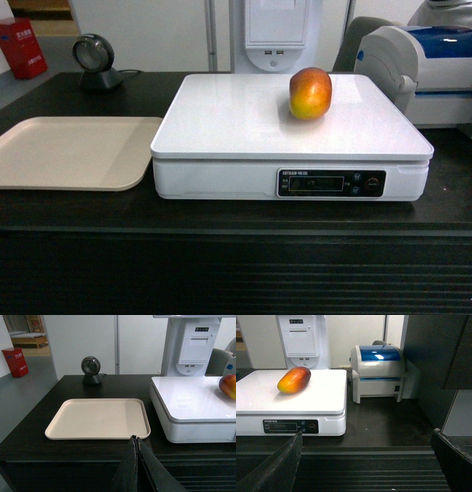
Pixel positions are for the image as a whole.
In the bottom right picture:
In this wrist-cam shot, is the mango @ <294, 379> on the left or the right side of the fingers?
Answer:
left
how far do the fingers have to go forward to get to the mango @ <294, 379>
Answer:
roughly 30.1 centimetres
